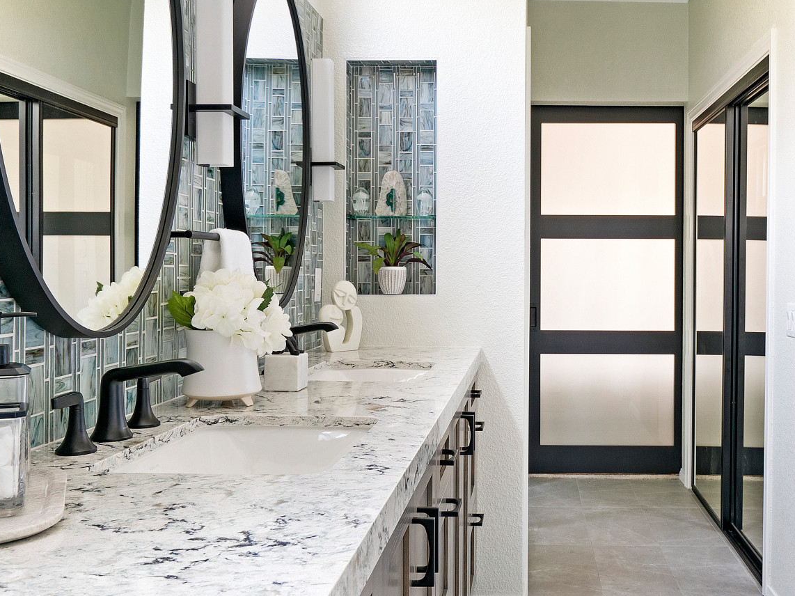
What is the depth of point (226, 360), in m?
1.791
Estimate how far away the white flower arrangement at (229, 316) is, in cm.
176.6
